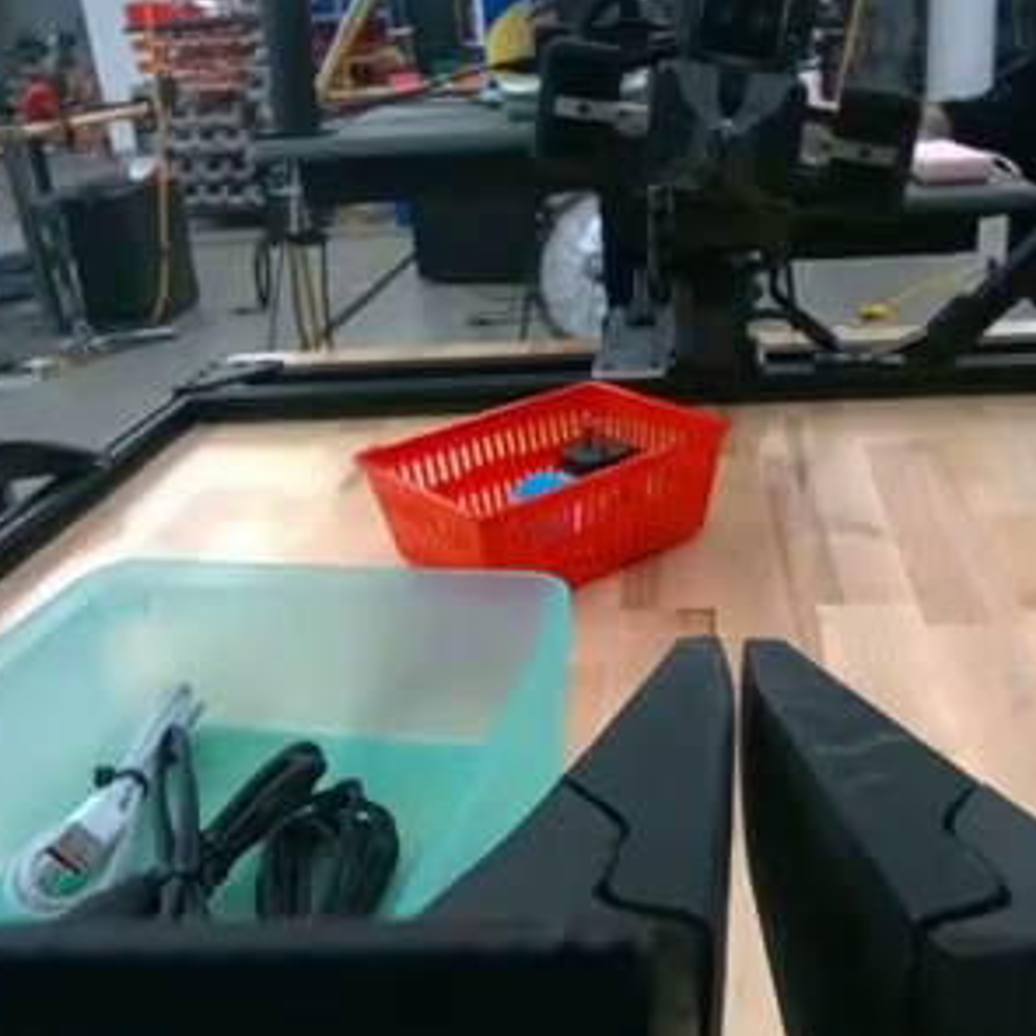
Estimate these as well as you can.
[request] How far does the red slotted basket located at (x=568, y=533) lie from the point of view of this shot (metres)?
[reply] 0.498 metres.
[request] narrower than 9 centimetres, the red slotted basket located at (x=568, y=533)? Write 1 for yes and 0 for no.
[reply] 0
